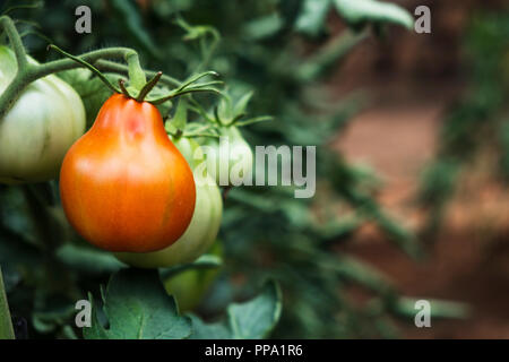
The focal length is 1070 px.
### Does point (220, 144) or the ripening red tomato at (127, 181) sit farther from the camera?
point (220, 144)

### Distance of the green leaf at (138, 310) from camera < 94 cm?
yes

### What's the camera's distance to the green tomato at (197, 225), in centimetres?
around 60.1 cm

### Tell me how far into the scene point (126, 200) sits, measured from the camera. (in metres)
around 0.538 m

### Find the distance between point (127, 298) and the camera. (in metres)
around 0.619 m

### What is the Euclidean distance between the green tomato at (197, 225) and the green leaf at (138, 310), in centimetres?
around 6.3 cm

